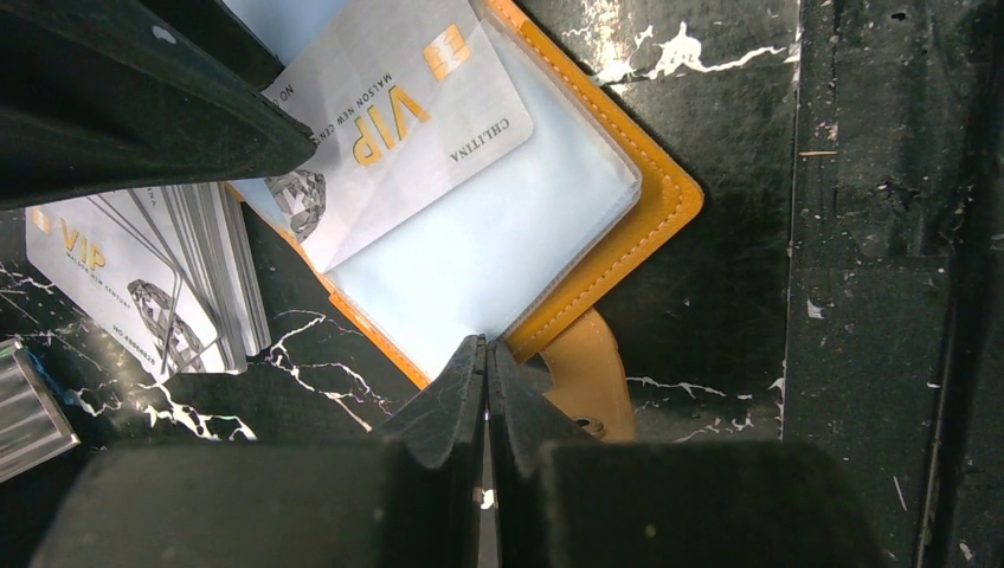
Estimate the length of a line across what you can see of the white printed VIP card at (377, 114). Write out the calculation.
Actual size ≈ 5.4 cm
Endpoints: (324, 31), (433, 200)
Size in the image = sqrt((433 - 324)^2 + (200 - 31)^2) = 201 px
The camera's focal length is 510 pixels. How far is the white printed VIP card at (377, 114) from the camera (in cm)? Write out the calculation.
Depth = focal length * actual size / size in the image = 510 * 5.4 / 201 = 13.7 cm
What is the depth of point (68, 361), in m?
0.277
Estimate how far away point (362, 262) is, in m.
0.155
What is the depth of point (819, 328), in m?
0.127
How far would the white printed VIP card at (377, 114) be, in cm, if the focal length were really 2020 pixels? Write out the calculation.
Depth = focal length * actual size / size in the image = 2020 * 5.4 / 201 = 54.3 cm
